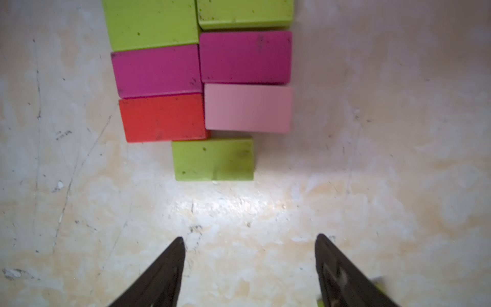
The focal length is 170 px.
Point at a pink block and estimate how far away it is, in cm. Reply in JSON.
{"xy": [248, 108], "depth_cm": 12.3}
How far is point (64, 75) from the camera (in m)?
0.14
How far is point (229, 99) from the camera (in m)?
0.12
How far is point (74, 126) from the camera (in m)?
0.14
